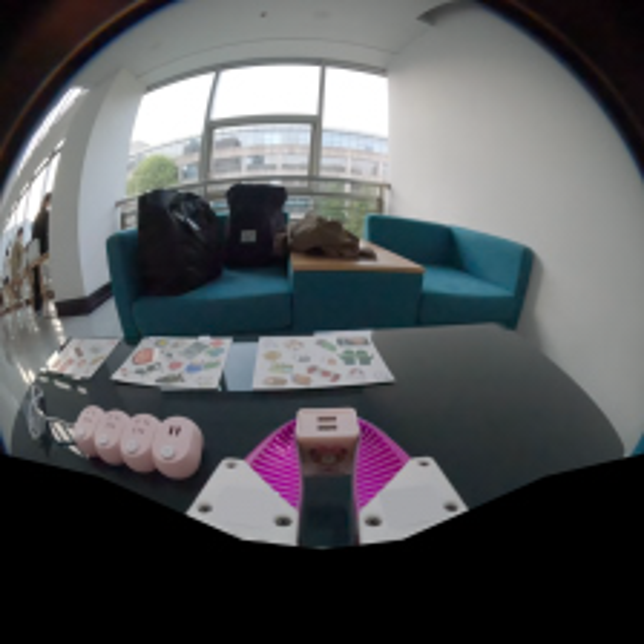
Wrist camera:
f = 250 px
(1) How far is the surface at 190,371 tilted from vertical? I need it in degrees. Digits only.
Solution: 90
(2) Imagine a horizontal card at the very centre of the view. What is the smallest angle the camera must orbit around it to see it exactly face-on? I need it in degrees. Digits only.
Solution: 64
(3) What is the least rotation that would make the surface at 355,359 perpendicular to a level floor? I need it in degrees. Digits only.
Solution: 89
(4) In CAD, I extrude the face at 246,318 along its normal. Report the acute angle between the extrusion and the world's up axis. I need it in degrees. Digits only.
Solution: 84
